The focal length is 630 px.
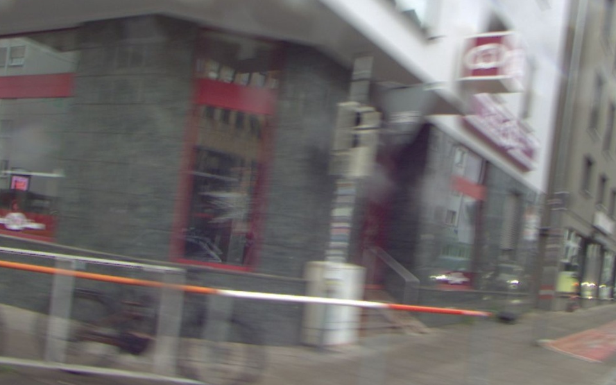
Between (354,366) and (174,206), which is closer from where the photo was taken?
(354,366)

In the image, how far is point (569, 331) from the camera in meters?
15.6

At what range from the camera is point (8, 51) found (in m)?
10.6

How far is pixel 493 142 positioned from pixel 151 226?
9.07m

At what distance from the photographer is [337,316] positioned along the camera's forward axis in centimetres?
840

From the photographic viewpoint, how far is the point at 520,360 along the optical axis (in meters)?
9.51

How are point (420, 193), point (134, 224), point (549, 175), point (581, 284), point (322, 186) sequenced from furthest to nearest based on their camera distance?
1. point (581, 284)
2. point (549, 175)
3. point (420, 193)
4. point (322, 186)
5. point (134, 224)

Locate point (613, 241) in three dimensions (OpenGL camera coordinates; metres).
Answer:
(15.44, -2.37, -31.49)

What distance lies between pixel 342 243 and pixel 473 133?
21.0 feet

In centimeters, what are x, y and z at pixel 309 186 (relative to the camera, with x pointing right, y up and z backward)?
(3, 7, -838)

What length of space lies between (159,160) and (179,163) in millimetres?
249

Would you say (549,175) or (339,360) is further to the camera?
(549,175)

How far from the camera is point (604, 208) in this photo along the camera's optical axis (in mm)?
27743

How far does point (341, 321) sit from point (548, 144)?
507 inches

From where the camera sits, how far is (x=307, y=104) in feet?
27.0

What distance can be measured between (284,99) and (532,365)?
5.30 metres

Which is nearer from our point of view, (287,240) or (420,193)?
(287,240)

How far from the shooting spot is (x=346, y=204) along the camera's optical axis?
802cm

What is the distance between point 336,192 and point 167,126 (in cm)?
242

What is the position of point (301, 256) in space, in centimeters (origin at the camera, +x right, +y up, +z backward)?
(-8, -82, -828)

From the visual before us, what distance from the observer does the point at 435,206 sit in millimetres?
11917

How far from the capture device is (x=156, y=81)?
7968mm

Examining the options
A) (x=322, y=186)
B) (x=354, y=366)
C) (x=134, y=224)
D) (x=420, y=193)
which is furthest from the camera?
(x=420, y=193)
